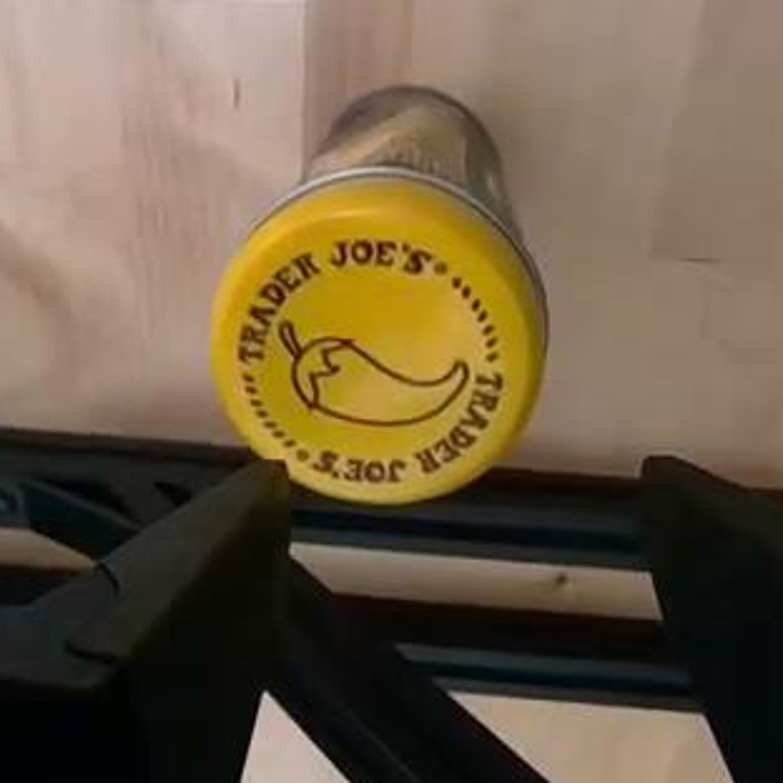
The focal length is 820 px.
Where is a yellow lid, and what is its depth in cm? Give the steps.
Pixel: (377, 367)
Endpoints: (261, 225), (495, 459)
Span in the image = √((495 − 261)² + (459 − 225)²) = 331 px
True span ≈ 4.7 cm
Depth = focal length × true span / span in the image = 820 × 4.7 / 331 = 11.6 cm
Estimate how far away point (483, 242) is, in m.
0.11
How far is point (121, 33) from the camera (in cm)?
20.0
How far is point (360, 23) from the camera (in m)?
0.20
